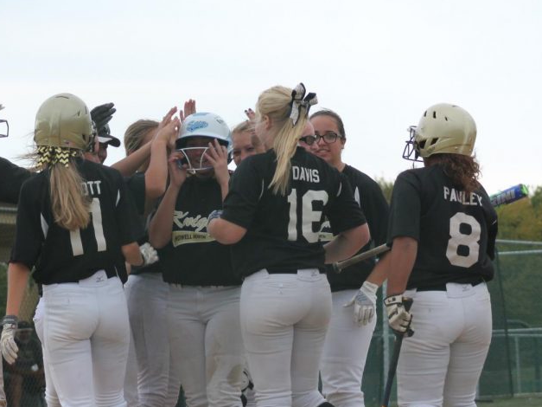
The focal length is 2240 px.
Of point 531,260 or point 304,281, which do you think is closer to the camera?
point 304,281

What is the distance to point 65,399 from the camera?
36.0ft

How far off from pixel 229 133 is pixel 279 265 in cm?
189

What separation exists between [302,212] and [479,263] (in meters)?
1.01

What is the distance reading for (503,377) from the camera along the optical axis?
32870mm

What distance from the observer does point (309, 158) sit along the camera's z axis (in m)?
11.8

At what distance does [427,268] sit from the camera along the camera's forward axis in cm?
1165

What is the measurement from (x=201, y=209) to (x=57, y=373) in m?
2.19

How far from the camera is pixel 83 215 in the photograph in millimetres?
11079

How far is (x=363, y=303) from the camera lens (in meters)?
12.5

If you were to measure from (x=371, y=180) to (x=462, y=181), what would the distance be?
7.69 feet

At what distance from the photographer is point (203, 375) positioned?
12.8m

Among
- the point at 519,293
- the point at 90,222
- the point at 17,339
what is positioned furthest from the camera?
the point at 519,293

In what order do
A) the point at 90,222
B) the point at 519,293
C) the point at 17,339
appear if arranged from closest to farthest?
the point at 90,222 → the point at 17,339 → the point at 519,293

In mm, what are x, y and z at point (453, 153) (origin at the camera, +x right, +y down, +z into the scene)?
(976, -266, 11988)

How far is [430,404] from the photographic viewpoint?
1157 centimetres

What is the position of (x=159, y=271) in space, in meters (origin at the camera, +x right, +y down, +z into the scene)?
(-0.66, 0.40, 13.20)

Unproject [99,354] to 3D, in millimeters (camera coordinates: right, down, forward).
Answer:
(-861, 759, 11250)

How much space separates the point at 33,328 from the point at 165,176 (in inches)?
454

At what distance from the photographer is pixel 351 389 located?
1332 cm

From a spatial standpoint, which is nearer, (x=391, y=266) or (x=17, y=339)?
(x=391, y=266)

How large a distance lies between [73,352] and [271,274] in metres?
1.09

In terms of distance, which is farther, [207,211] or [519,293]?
[519,293]
